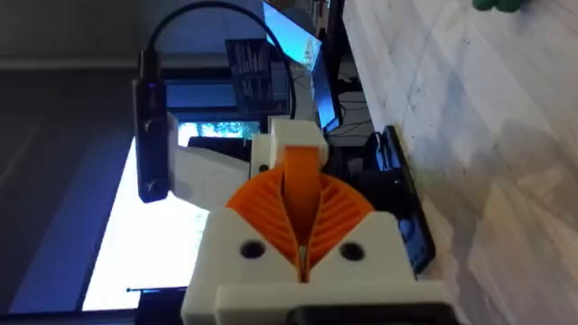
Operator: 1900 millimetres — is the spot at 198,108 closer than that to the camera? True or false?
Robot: false
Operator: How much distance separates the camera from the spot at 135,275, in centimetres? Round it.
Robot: approximately 226 centimetres
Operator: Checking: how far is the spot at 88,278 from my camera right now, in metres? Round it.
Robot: approximately 2.25 metres
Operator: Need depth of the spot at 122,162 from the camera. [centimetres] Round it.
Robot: approximately 292 centimetres
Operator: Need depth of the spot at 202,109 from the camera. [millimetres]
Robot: approximately 3709 millimetres
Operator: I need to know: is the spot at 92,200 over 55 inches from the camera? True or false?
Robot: true
